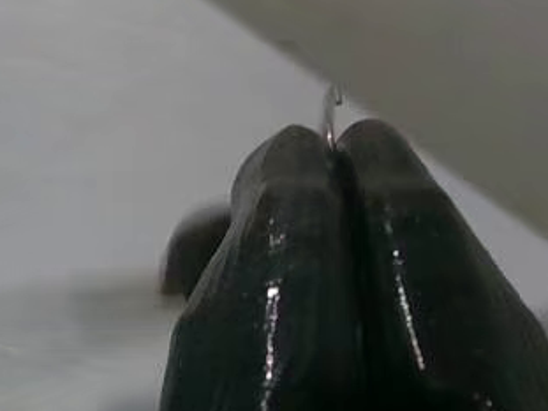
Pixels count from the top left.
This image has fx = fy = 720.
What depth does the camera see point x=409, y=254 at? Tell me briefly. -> Point x=409, y=254 sits 68 millimeters from the camera.
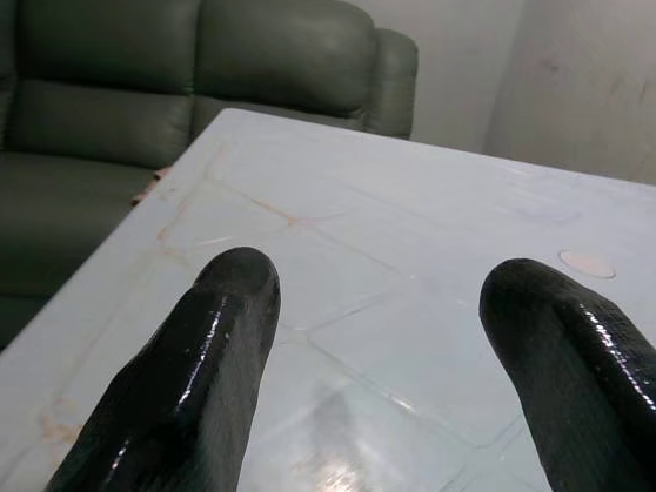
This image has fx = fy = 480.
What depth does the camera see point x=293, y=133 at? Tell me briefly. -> Point x=293, y=133 sits 716 millimeters from the camera.
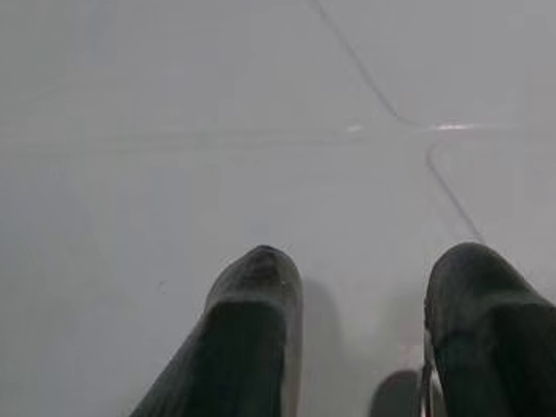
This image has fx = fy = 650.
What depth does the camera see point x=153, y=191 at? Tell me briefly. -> Point x=153, y=191 sits 141 millimeters from the camera.
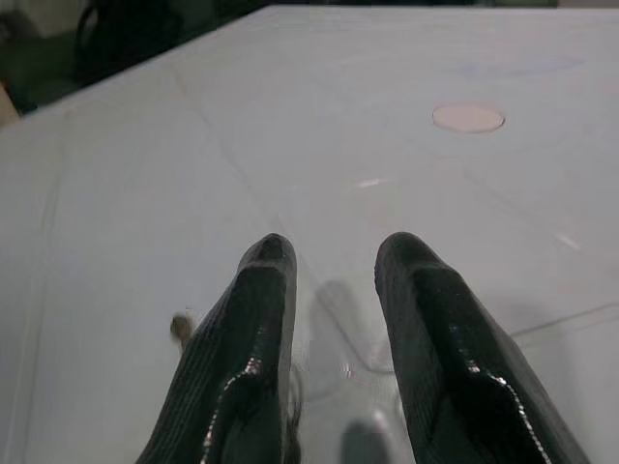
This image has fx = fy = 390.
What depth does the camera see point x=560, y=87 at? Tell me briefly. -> Point x=560, y=87 sits 296 millimeters from the camera.
